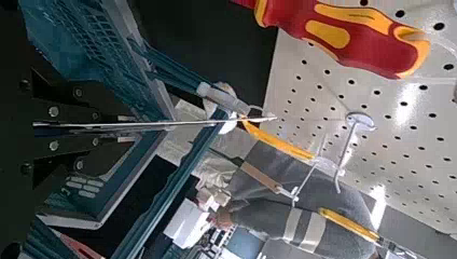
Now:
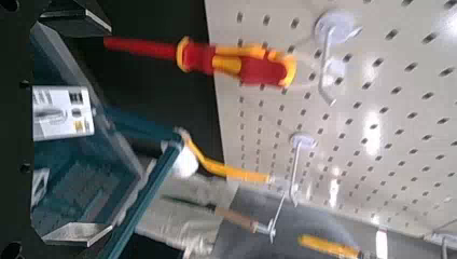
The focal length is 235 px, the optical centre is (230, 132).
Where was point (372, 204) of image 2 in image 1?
[410, 196]
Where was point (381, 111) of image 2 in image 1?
out of view
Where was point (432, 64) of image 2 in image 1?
out of view
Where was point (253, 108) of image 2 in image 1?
[315, 75]
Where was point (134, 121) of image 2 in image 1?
[180, 72]
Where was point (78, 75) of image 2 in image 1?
[123, 9]
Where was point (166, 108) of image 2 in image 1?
[209, 51]
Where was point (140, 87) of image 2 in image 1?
[184, 23]
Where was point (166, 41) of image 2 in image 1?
out of view
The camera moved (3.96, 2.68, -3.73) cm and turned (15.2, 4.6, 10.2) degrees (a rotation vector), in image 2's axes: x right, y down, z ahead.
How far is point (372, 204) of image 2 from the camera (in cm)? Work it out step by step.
Same point in image 1: (410, 196)
Lens distortion: small
Without the rotation = (410, 196) rotated by (-15.2, -4.6, -10.2) degrees = (411, 229)
Parallax in x = 411 - 372 = 39 px
Pixels from centre = 411 - 230 = 181 px
Depth = (focal length · move right - pixels from centre · move ahead) / parallax = (235 · 3.96 - 181 · (-3.73)) / 39 = (930.6 - (-675.13)) / 39 = 1605.73 / 39 = 41.2 cm
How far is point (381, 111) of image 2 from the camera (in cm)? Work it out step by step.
Same point in image 1: out of view, so can't triangulate
Depth by eye ≈ 27.3 cm
